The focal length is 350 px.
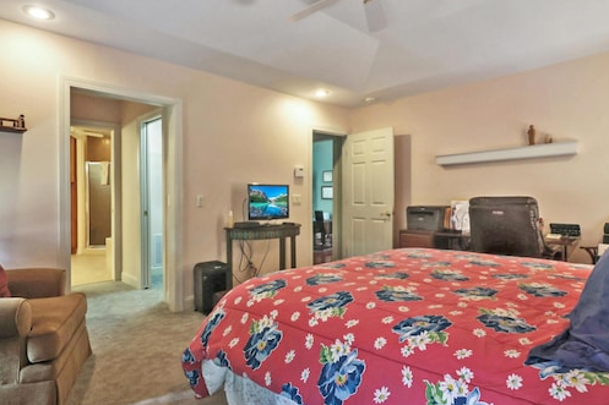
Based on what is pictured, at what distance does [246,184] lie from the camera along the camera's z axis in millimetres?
4108

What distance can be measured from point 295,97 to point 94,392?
12.8 ft

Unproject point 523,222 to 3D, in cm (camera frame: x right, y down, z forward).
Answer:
(170, 15, 290)

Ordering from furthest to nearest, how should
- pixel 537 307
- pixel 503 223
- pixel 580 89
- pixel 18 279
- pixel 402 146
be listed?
pixel 402 146, pixel 580 89, pixel 503 223, pixel 18 279, pixel 537 307

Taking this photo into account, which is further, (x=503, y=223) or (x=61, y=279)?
(x=503, y=223)

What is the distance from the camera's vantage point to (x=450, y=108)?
15.2ft

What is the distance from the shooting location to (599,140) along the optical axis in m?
3.66

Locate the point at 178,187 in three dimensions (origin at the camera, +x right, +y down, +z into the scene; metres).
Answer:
(-1.31, -0.15, 3.44)

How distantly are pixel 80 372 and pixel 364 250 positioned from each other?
12.9ft

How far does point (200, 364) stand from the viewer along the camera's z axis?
66.1 inches

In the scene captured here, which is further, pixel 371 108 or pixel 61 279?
pixel 371 108

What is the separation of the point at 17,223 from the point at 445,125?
476 cm

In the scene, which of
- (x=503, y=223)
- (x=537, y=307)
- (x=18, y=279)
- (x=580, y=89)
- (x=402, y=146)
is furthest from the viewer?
(x=402, y=146)

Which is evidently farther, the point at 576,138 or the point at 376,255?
the point at 576,138

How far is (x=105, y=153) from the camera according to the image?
7149 millimetres

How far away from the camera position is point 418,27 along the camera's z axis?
3373mm

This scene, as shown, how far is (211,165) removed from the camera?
12.3ft

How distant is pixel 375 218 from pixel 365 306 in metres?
3.78

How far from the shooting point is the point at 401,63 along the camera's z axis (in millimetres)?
3984

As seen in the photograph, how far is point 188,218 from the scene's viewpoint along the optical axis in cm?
355

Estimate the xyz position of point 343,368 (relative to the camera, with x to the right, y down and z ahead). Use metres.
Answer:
(0.13, 0.56, 1.18)

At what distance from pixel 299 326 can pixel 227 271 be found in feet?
7.34

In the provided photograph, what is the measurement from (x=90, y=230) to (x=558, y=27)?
781 cm
